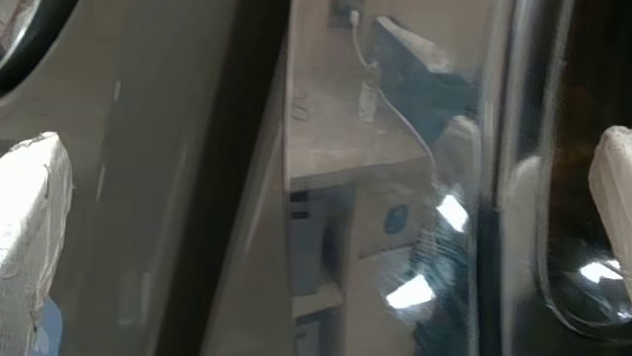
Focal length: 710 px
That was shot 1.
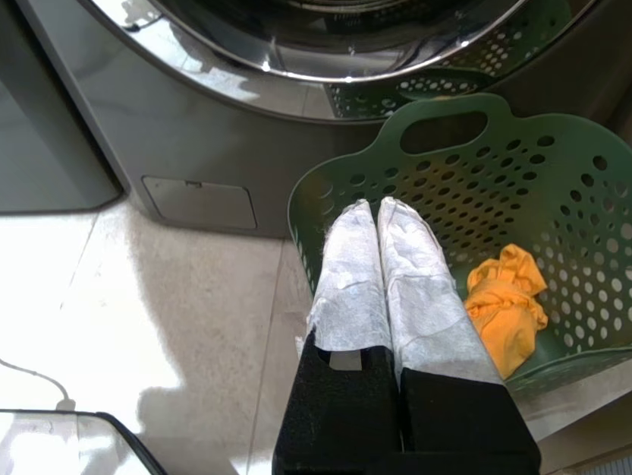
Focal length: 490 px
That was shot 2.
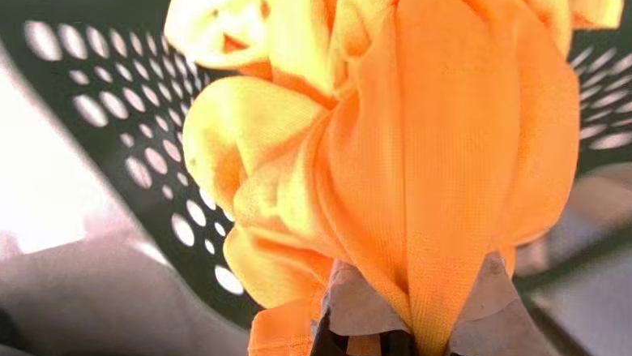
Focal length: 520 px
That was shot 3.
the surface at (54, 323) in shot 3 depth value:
0.60 m
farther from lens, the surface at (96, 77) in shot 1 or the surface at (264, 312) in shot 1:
the surface at (96, 77) in shot 1
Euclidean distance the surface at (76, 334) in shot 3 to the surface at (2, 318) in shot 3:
0.08 m
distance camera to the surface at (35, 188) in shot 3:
0.57 m
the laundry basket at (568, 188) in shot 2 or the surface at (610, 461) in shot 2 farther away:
the laundry basket at (568, 188) in shot 2
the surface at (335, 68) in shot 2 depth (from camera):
0.51 m
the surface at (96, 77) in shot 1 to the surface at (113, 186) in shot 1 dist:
0.05 m
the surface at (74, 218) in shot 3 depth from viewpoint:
0.58 m
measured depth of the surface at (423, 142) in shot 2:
0.54 m
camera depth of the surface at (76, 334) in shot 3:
0.61 m
